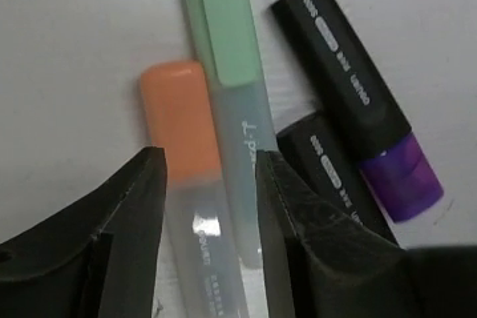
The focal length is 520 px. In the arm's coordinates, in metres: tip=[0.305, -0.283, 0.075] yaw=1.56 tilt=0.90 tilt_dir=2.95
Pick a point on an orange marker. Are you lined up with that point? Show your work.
Orange marker: pixel (180, 121)
Where the gripper would land if lowered straight down: (187, 144)
Error right in the image ≈ -0.003 m
Error up in the image ≈ 0.008 m
Image right, in the arm's axes = (cos(yaw), sin(yaw)) = (cos(1.56), sin(1.56)) = (0.011, 1.000)
Image up, in the arm's axes = (-sin(yaw), cos(yaw)) = (-1.000, 0.011)
Move = error right × image right + error up × image up = -0.003 × (0.011, 1.000) + 0.008 × (-1.000, 0.011) = (-0.008, -0.003) m
Target = tip + move = (0.305, -0.283) + (-0.008, -0.003) = (0.297, -0.286) m
Length of the move = √((-0.008)² + (-0.003)²) = 0.009 m
Lined up (within 0.02 m)? 0.009 < 0.02, so yes
